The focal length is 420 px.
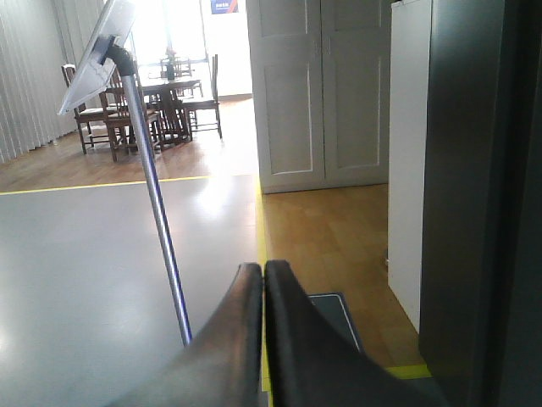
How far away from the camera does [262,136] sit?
294.5 cm

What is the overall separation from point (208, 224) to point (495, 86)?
204.2 cm

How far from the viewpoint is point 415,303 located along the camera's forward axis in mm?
1491

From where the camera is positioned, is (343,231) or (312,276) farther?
(343,231)

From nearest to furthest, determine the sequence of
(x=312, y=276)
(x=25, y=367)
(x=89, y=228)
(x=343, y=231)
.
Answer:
(x=25, y=367)
(x=312, y=276)
(x=343, y=231)
(x=89, y=228)

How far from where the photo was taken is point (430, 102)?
3.712 ft

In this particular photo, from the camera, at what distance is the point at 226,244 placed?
2.339 m

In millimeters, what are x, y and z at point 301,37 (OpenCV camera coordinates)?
(265, -959, 2732)

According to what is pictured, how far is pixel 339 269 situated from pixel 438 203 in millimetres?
917

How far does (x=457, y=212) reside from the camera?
100.9cm

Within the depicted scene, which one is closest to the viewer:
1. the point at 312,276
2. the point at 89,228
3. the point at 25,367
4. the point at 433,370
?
the point at 433,370

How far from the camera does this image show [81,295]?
6.491ft

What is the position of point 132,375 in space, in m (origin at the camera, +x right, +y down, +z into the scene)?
(-0.439, 0.654, 1.444)

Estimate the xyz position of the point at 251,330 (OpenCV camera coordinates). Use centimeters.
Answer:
(-0.2, 2.8, 8.2)

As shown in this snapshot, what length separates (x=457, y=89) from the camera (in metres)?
0.961

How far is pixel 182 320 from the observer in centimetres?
97.5

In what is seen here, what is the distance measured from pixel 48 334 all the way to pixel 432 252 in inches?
59.43

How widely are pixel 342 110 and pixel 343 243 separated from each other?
107.8cm

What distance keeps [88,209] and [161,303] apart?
1.615 m

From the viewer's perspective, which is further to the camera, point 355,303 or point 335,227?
point 335,227

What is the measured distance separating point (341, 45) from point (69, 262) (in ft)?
6.951

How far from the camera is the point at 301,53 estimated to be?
108.79 inches

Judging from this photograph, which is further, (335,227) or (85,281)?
(335,227)
